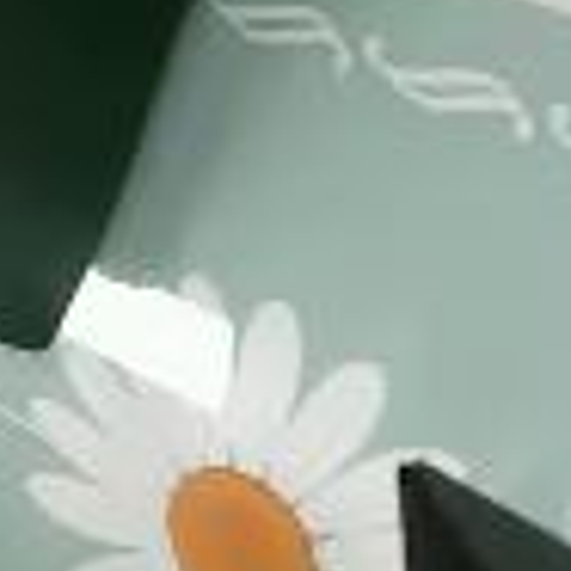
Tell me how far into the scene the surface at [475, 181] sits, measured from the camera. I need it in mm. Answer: 251 mm
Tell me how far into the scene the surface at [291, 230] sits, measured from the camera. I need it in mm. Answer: 277 mm
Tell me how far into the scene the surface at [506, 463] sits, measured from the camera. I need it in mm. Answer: 268 mm
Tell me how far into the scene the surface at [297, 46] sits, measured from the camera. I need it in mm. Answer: 262 mm
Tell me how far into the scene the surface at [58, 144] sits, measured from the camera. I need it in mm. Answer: 292 mm
